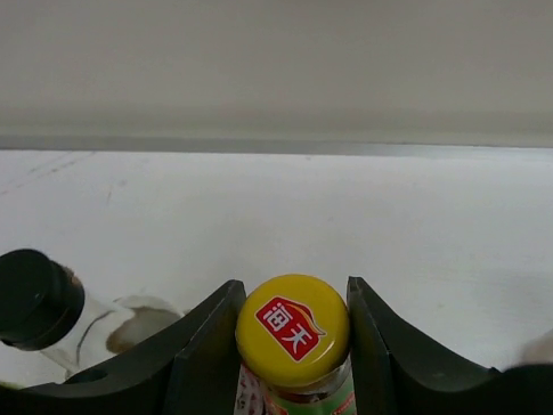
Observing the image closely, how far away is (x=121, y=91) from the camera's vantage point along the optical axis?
519 millimetres

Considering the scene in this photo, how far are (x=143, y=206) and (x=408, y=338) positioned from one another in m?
0.449

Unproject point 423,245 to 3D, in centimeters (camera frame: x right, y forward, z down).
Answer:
(13.6, 40.5, 3.5)

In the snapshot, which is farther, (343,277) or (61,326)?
(343,277)

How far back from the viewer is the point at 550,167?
422mm

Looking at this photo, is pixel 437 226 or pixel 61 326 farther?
pixel 437 226

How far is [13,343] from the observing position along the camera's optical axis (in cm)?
15.6

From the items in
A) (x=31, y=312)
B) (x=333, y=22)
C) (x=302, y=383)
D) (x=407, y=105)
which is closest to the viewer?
(x=302, y=383)

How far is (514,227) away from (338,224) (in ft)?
0.537

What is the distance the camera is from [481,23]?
0.352 meters

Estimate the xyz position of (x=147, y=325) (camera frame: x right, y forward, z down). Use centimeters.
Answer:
(-6.4, 22.5, 5.9)

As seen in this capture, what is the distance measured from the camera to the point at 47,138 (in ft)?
1.987

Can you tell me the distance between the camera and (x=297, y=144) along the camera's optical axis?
0.512 m

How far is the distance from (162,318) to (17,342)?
86 millimetres

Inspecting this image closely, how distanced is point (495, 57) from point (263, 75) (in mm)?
214

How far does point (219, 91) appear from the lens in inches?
19.13

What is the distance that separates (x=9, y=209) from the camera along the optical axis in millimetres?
545

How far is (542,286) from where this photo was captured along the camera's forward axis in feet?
1.180

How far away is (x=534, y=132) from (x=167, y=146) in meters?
0.407

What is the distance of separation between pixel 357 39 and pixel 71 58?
0.299 m

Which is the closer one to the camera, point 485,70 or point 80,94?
point 485,70

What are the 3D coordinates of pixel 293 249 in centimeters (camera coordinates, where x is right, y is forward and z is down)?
(1.7, 43.3, 4.0)

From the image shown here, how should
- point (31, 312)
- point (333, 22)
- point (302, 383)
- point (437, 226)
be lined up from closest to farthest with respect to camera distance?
point (302, 383)
point (31, 312)
point (333, 22)
point (437, 226)
